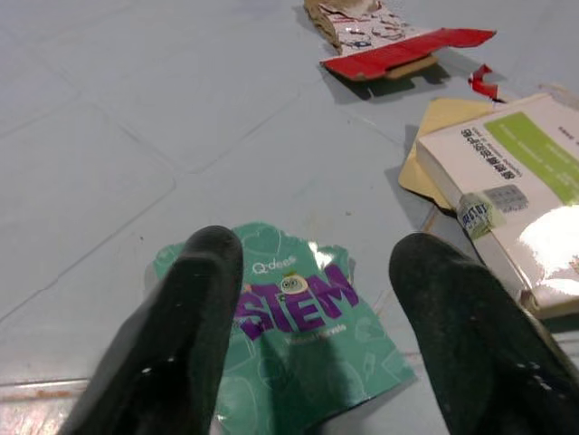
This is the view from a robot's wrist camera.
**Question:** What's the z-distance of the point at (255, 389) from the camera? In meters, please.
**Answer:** ~0.127 m

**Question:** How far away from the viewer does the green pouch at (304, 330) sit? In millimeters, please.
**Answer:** ~140 mm

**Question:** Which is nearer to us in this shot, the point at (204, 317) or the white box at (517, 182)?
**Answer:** the point at (204, 317)

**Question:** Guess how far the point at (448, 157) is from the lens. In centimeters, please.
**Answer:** ~18.2 cm

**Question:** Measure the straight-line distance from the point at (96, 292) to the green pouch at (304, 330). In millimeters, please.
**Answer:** ~88 mm

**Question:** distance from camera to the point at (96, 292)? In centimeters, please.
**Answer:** ~15.3 cm

